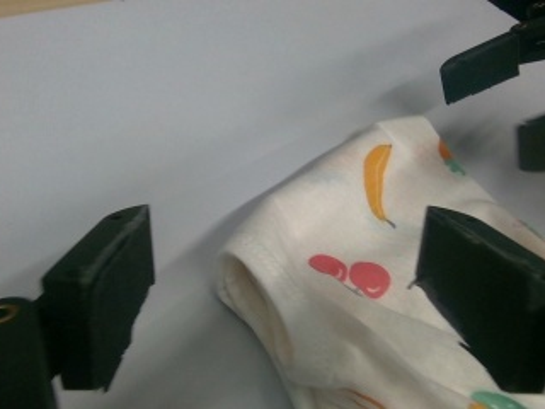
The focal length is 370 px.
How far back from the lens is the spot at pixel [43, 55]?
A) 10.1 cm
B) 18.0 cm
B
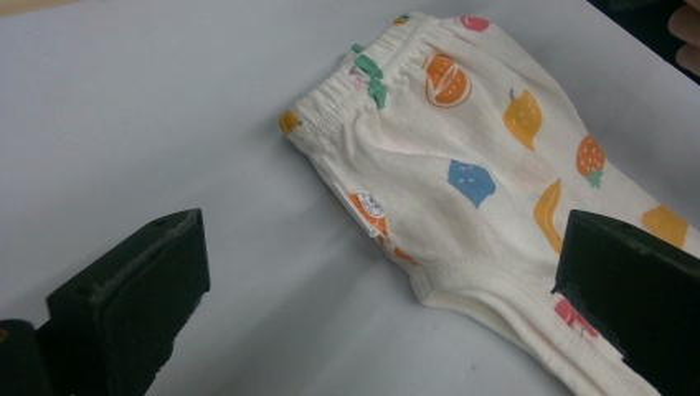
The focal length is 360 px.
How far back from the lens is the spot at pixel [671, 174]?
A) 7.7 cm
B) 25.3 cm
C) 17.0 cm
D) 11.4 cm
B
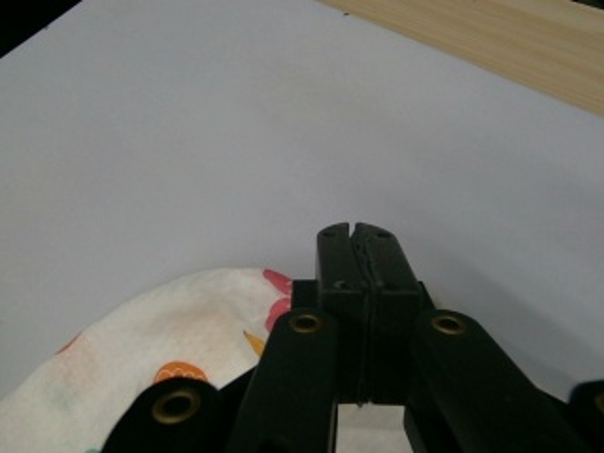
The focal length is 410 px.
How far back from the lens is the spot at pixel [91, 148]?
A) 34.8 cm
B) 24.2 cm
B
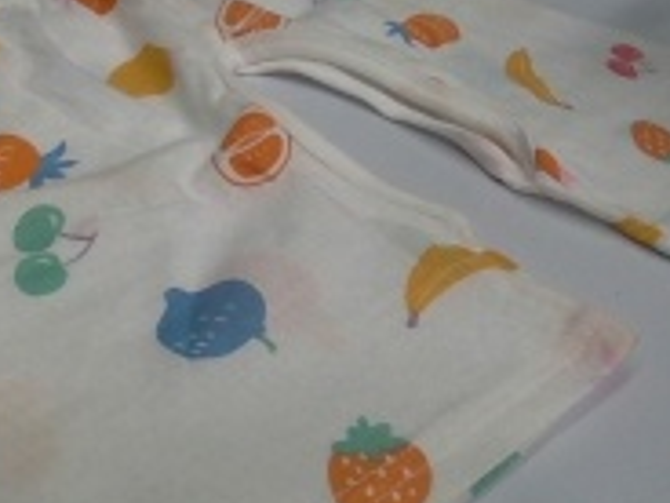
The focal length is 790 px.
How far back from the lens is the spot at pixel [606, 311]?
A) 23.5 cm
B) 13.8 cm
A
